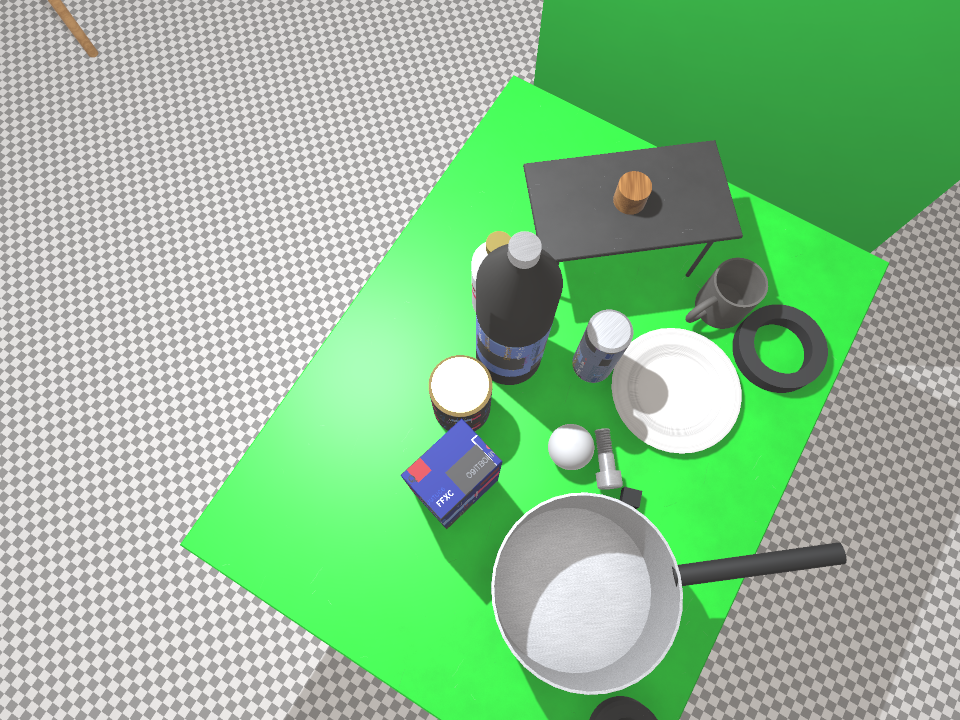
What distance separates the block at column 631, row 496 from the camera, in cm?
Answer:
It's about 83.9 cm away.
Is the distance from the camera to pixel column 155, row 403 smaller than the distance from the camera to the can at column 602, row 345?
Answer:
no
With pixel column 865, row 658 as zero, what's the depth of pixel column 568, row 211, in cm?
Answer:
I'd say -63.9 cm.
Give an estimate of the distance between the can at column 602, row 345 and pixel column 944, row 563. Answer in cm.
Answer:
It comes to 126.0 cm.
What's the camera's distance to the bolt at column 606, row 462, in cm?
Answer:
84.5 cm.
